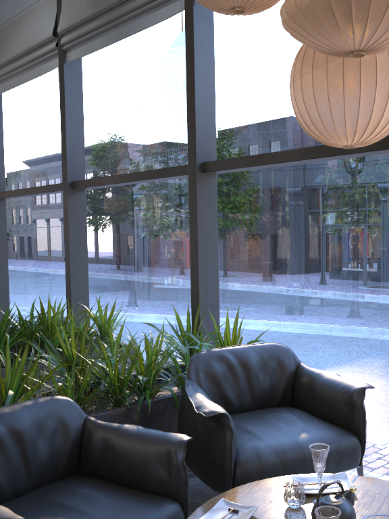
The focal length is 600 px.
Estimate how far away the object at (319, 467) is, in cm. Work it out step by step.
Endpoints: (309, 445), (320, 491)
Actual size ≈ 19.0 cm
Size in the image = √((320 − 309)² + (491 − 445)²) = 47 px
Distance from the camera = focal length × actual size / size in the image = 600 × 19.0 / 47 = 242.6 cm
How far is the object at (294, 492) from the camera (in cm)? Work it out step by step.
Endpoints: (293, 480), (293, 508)
Actual size ≈ 11.3 cm
Size in the image = 508 − 480 = 28 px
Distance from the camera = focal length × actual size / size in the image = 600 × 11.3 / 28 = 242.1 cm
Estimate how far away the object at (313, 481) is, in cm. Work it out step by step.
Endpoints: (291, 479), (348, 477)
Actual size ≈ 24.4 cm
Size in the image = √((348 − 291)² + (479 − 477)²) = 57 px
Distance from the camera = focal length × actual size / size in the image = 600 × 24.4 / 57 = 256.8 cm
